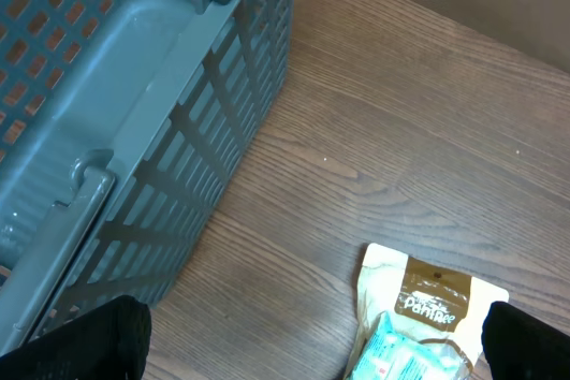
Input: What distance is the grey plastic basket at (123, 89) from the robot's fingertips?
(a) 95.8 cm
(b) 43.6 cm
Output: (b)
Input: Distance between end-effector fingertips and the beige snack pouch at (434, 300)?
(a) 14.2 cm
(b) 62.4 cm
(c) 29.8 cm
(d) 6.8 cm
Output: (c)
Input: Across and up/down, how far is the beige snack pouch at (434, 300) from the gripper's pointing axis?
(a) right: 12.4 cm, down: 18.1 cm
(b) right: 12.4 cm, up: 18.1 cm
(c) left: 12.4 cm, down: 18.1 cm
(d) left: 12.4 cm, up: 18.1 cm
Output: (a)
